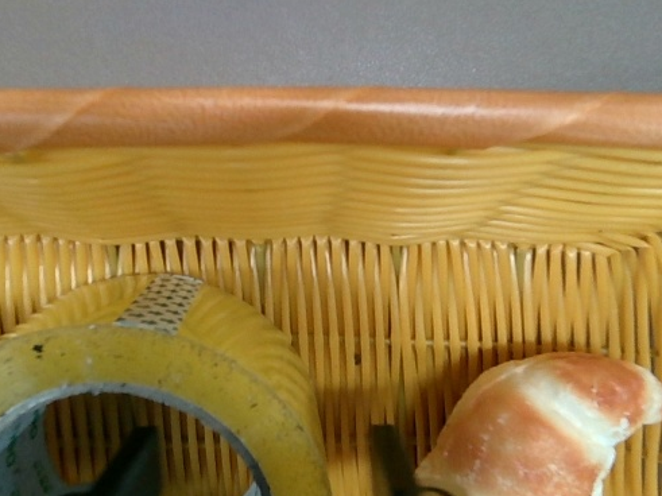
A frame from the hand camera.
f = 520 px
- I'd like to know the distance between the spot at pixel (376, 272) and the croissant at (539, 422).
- 63 millimetres
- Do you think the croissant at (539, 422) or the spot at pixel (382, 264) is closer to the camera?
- The croissant at (539, 422)
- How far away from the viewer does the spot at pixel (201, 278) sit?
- 165 millimetres
